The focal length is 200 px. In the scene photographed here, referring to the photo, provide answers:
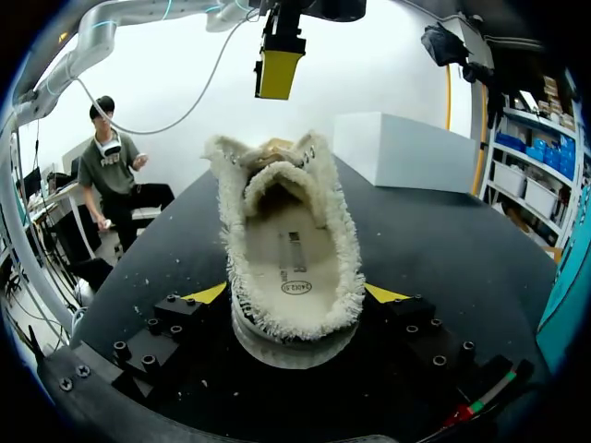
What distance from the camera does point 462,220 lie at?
232mm

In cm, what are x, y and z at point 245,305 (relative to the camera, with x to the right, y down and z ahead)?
(-2.1, 3.6, 7.4)

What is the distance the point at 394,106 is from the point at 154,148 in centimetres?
210.5

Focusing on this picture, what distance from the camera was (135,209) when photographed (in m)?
1.06

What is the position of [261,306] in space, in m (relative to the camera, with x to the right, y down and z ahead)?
(-0.014, 0.036, 0.073)

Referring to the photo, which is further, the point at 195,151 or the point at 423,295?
the point at 195,151

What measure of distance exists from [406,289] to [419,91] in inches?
76.67

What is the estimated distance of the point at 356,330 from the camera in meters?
0.10

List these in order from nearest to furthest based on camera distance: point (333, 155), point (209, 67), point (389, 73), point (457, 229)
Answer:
1. point (457, 229)
2. point (333, 155)
3. point (209, 67)
4. point (389, 73)

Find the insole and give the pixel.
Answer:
(293, 254)

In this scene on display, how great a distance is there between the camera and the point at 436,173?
33.5cm

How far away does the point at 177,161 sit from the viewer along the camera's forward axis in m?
1.39

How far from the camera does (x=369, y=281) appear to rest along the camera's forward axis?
0.14 metres

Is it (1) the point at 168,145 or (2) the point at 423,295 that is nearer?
(2) the point at 423,295

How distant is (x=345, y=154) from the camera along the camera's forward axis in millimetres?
523

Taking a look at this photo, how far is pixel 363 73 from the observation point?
1.19 metres

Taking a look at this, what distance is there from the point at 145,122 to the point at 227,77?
81.8 centimetres

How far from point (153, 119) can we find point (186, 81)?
0.42 meters
